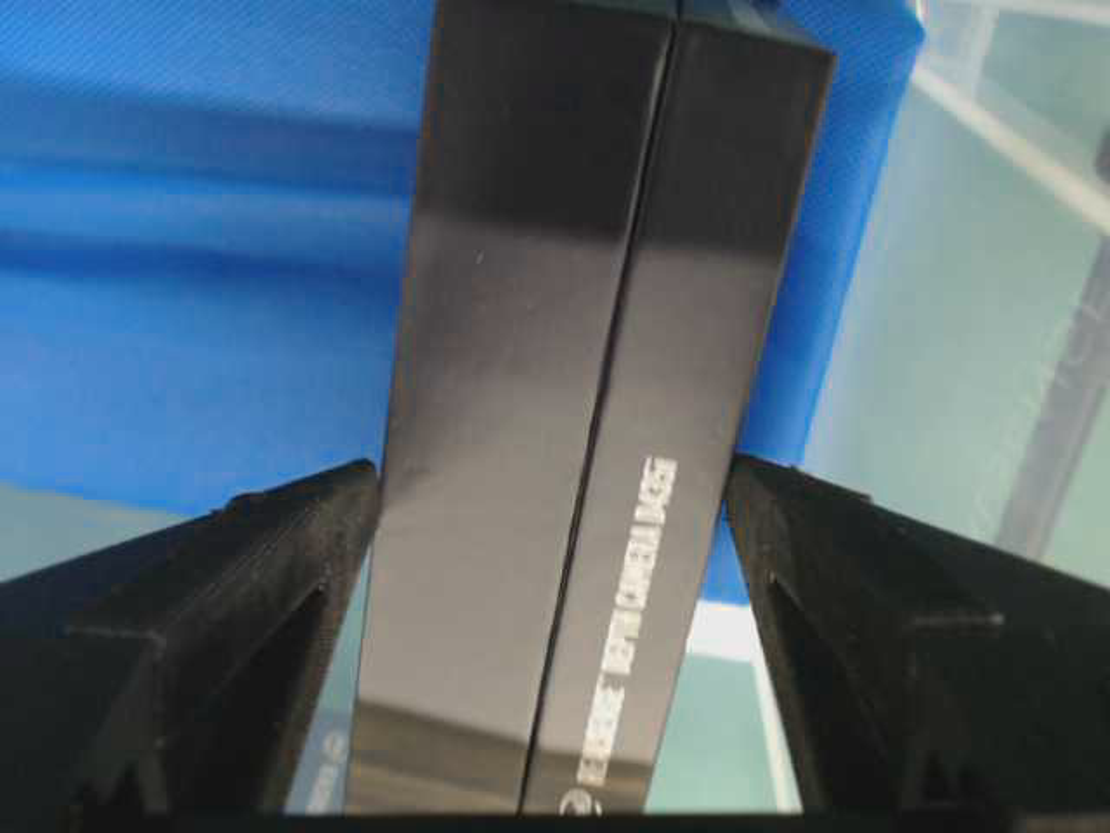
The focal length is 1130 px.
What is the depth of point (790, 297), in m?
0.243
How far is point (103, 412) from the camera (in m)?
0.276
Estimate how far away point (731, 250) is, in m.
0.156
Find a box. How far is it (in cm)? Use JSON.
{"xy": [746, 78], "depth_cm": 14.5}
